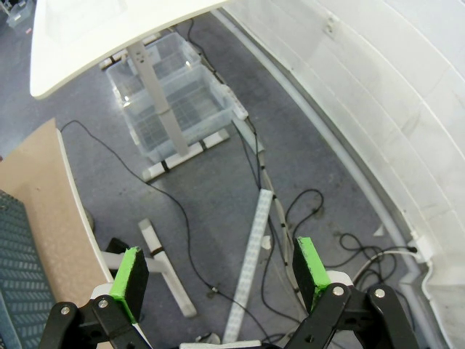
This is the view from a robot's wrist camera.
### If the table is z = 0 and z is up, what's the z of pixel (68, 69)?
0.0 centimeters.

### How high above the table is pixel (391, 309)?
27.6 centimeters.

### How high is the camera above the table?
36.5 centimeters.

